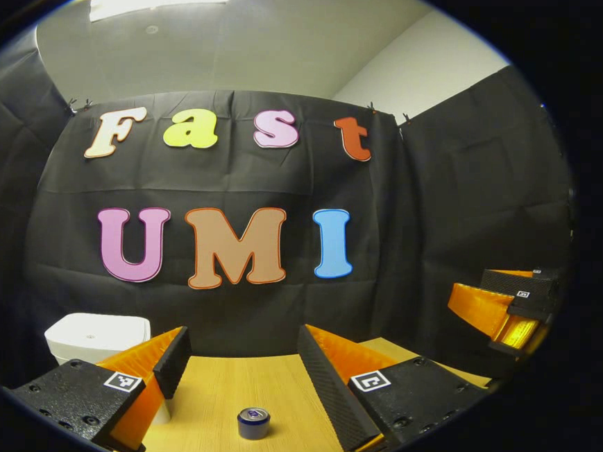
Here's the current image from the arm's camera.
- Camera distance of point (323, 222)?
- 759 millimeters
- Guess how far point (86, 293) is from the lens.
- 460 millimeters
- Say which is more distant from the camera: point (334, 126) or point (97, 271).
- Point (334, 126)
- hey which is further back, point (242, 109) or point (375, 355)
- Point (242, 109)
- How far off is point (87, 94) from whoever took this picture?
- 1042 millimeters
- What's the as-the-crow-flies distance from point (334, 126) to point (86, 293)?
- 1249 millimeters
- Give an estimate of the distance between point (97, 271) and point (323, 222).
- 837 millimeters
